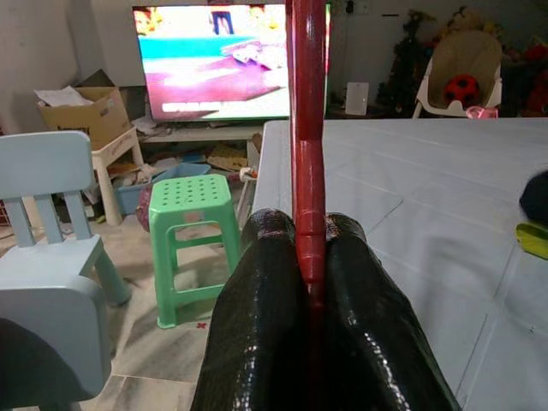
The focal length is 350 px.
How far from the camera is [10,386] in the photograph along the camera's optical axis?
0.45 meters

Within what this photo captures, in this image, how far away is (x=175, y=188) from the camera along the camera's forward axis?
1121mm

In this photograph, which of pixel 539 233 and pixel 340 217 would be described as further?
pixel 539 233

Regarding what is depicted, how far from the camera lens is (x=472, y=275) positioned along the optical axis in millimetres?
266

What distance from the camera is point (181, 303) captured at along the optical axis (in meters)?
1.13

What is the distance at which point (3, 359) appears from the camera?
1.412 feet

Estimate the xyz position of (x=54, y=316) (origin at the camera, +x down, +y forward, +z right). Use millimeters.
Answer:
(136, 422, -273)

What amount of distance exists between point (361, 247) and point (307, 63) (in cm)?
4.3

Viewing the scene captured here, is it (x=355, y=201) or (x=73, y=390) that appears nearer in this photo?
(x=355, y=201)

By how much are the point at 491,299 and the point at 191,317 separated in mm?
1087

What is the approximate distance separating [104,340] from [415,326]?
0.49 meters

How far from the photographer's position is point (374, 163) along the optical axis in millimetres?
491

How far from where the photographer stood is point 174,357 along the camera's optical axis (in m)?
1.04

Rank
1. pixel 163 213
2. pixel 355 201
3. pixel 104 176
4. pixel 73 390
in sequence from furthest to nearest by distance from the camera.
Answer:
1. pixel 104 176
2. pixel 163 213
3. pixel 73 390
4. pixel 355 201

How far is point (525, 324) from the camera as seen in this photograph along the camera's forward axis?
0.22m

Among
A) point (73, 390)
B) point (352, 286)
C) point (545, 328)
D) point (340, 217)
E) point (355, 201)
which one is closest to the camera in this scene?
point (352, 286)

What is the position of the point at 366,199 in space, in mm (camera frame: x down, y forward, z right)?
(-8, 388, 103)

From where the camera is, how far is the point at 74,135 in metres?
1.01

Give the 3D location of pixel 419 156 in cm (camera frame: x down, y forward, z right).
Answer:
(-7.6, 52.2, 21.9)

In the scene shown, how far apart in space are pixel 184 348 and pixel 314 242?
1.13 m

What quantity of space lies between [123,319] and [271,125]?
89.5cm

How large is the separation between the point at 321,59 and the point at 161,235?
1.01m

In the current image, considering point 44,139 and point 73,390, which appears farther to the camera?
point 44,139
